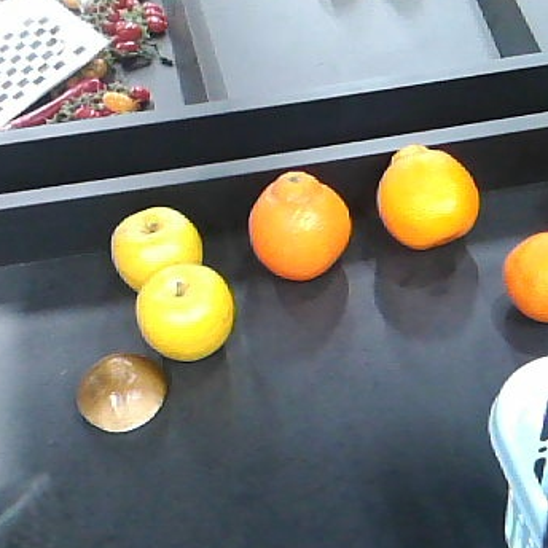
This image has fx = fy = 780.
[request] will need to grip the orange at (427, 193), how wide is it
A rough figure will do.
[reply] approx. 4 inches
